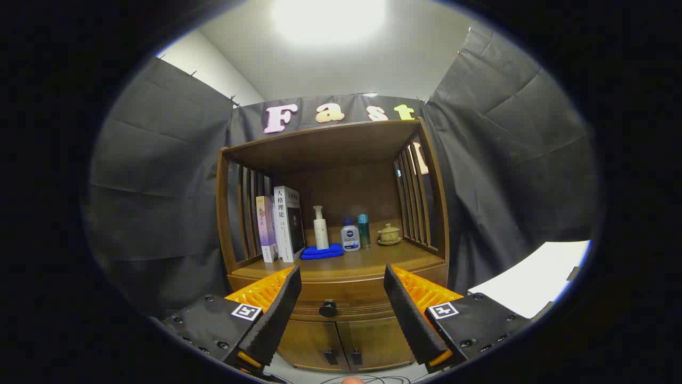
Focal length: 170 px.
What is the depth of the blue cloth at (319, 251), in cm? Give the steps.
Real size ≈ 12.8 cm
Opposite edges: (302, 254), (342, 249)
Apparent size = √((342 − 302)² + (254 − 249)²) = 40 px
Distance = focal length × real size / apparent size = 170 × 12.8 / 40 = 54.4 cm
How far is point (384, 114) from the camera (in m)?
1.31
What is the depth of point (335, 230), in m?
0.69
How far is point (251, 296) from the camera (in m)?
0.08
